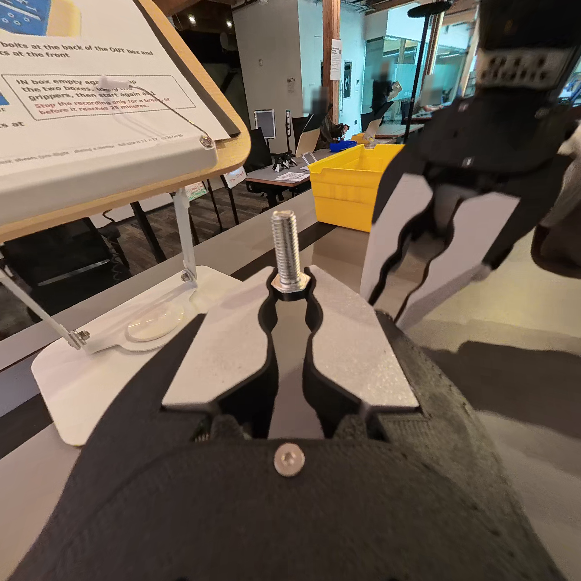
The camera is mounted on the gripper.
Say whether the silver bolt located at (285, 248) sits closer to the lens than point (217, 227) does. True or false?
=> true
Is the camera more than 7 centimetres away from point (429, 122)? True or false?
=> true
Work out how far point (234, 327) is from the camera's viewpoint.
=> Close to 8.7 centimetres.
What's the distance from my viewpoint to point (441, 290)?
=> Roughly 14.1 centimetres from the viewpoint.
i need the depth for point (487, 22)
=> 11.0 centimetres from the camera.
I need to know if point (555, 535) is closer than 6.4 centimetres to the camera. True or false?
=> false
